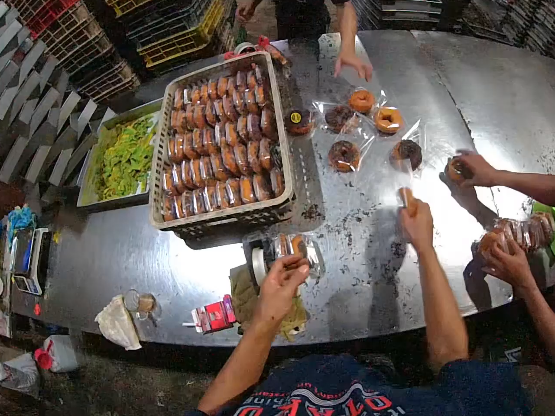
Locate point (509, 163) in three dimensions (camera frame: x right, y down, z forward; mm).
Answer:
(760, -160, 619)

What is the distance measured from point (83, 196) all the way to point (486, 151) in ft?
4.977

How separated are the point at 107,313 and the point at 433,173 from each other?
3.736 ft

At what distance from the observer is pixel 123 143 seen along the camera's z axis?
92.4 cm

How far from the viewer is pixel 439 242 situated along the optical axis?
0.620 metres

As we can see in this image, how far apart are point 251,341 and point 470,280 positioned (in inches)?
23.54

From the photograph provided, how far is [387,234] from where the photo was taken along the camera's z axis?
2.186ft

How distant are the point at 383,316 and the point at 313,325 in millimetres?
180

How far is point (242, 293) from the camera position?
2.232 feet

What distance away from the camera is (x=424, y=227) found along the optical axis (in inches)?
20.32

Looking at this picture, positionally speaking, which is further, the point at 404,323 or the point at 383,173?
the point at 383,173

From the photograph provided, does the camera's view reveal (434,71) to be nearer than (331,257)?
No

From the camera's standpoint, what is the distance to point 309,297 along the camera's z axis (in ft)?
2.132

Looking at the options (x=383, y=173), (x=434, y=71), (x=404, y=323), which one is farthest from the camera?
(x=434, y=71)

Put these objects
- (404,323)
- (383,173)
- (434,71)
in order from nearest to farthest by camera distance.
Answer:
(404,323)
(383,173)
(434,71)

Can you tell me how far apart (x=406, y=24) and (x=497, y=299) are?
1312 mm

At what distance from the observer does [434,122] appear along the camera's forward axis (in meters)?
0.753

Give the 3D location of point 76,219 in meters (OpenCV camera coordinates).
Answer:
(-0.864, 0.038, 0.901)

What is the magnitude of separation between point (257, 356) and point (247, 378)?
0.048 meters

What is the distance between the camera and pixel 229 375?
0.388 meters

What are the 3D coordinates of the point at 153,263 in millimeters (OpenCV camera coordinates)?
(-399, 173, 773)

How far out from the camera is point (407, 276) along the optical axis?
0.616 m

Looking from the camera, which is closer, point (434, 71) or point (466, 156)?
point (466, 156)
